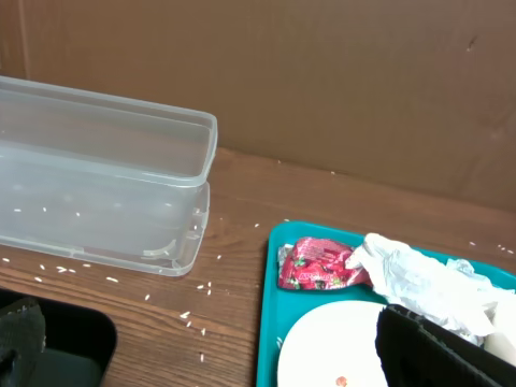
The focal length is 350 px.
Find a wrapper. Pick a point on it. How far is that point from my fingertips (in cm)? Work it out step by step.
Where the fingertips would meet: at (208, 317), depth ≈ 9.5 cm
Wrapper: at (317, 267), depth ≈ 34.5 cm
Forward = object depth - fingertip depth = 34.5 - 9.5 = 25.0 cm
Right of the fingertips ≈ 10.6 cm
Down from the fingertips ≈ 3.8 cm
Distance = √(forward² + right² + down²) = √(25.0² + 10.6² + 3.8²) = 27.4 cm
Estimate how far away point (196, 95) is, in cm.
58.7
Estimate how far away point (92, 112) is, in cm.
43.5
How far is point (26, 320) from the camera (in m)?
0.087
